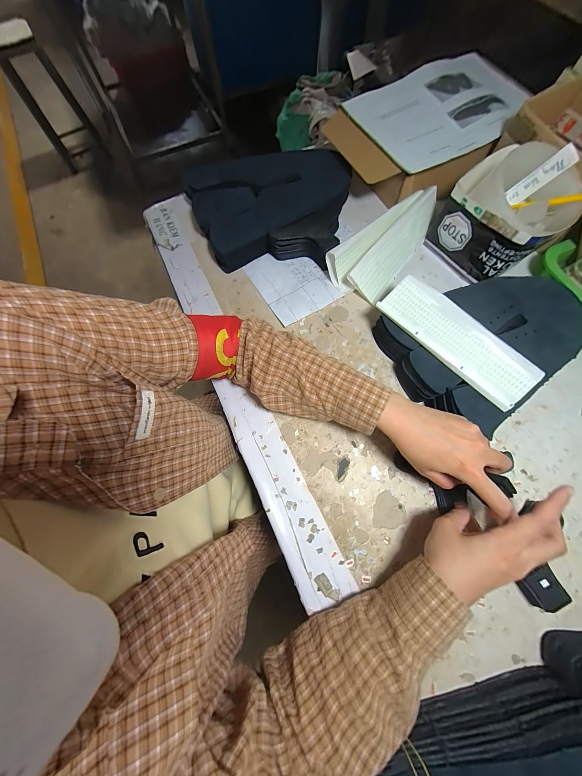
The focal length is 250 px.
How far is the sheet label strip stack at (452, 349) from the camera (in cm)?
32.2
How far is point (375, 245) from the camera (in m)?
0.384
